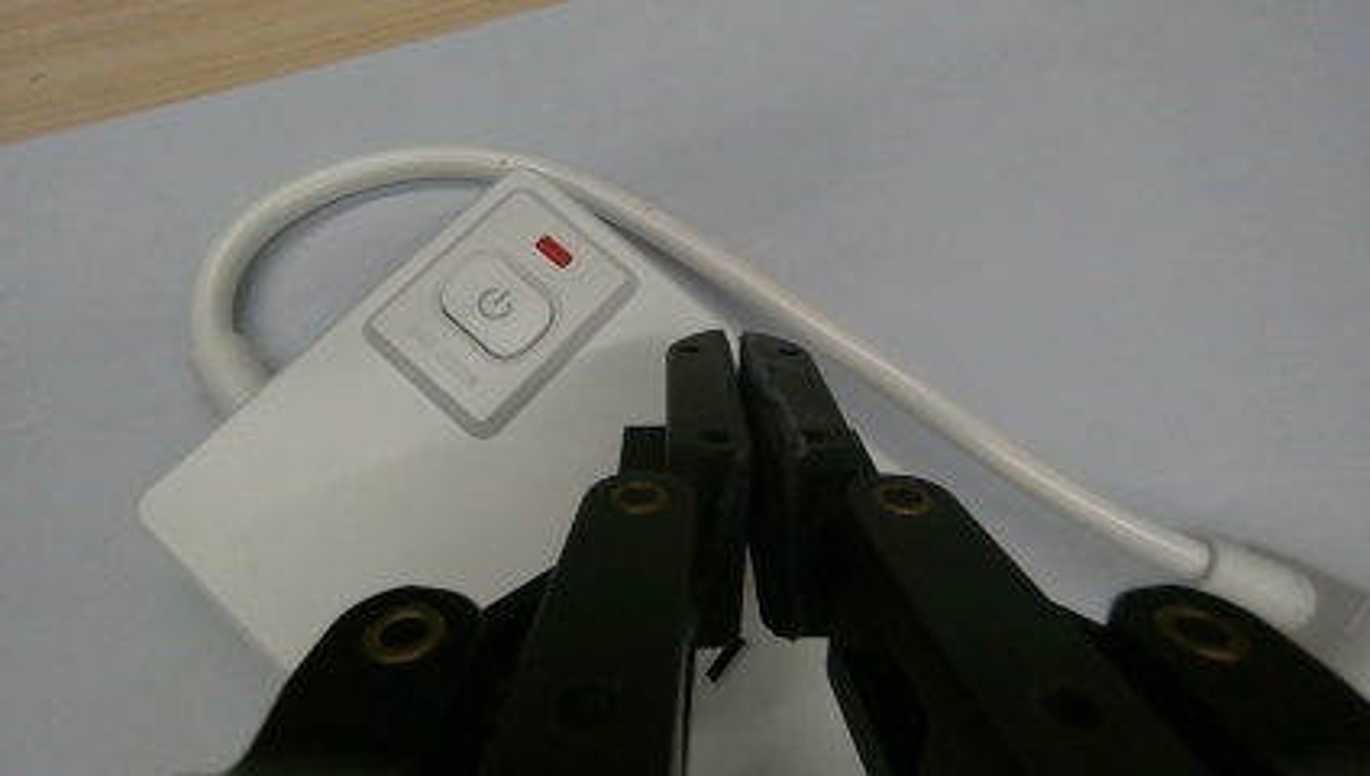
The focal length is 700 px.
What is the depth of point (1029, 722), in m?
0.05
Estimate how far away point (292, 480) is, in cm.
10.7
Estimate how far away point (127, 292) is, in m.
0.14
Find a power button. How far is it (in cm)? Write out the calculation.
Location: (495, 305)
Endpoints: (460, 273), (534, 340)
Size in the image = √((534 − 460)² + (340 − 273)²) = 100 px
Real size ≈ 1.7 cm
Distance = focal length × real size / size in the image = 700 × 1.7 / 100 = 11.9 cm
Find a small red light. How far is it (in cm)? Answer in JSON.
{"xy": [550, 247], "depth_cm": 12.1}
